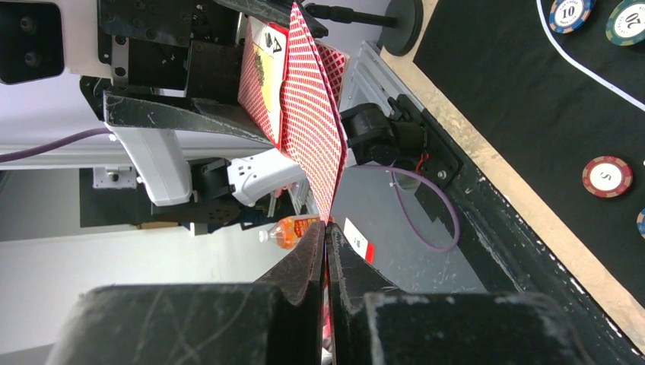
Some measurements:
Operator: whats the distance gripper tips -> the red chip
Measure in meters. Digits only.
Robot: 0.319
